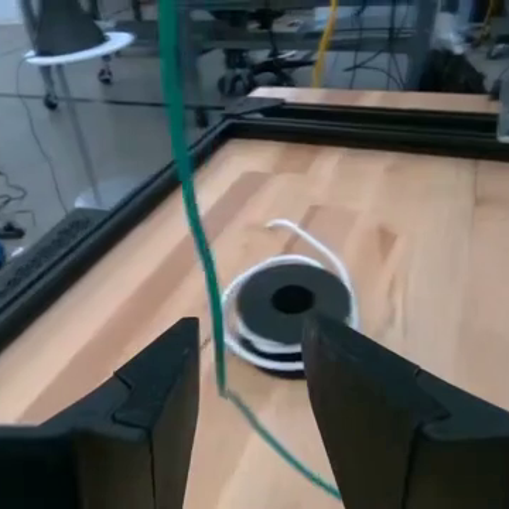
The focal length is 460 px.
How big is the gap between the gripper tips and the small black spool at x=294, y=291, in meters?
0.177 m
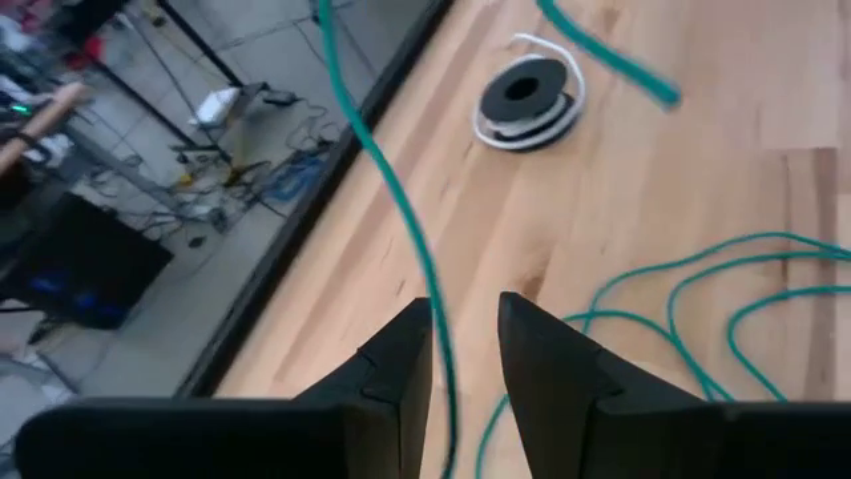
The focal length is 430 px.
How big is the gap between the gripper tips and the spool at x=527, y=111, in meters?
0.231 m
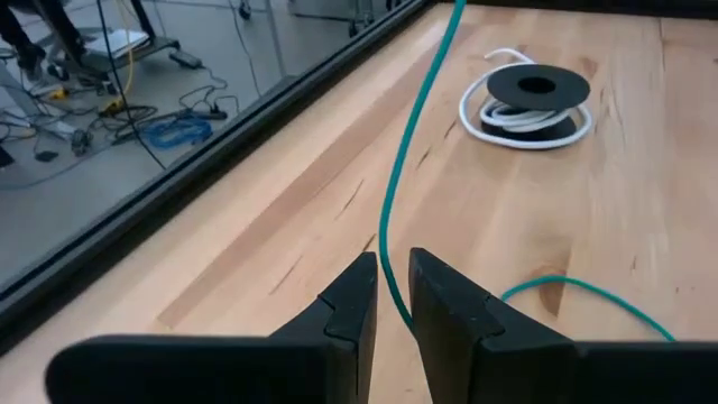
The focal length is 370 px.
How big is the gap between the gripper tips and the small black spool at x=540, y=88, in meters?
0.220 m
